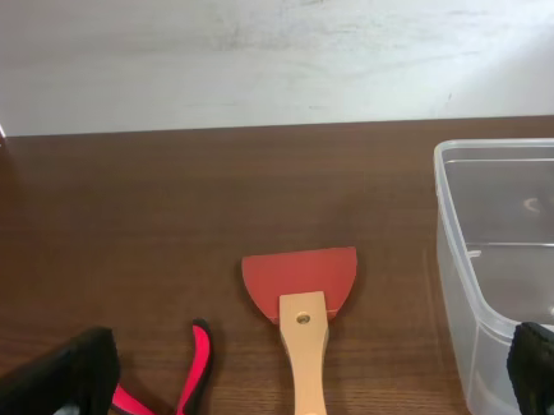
Horizontal direction for moving the pliers @ (127, 404) to the container @ (540, 261)? (left/right)
right

in the photo, does the container @ (540, 261) have to go down or up to get to the pliers @ (127, 404)?
down

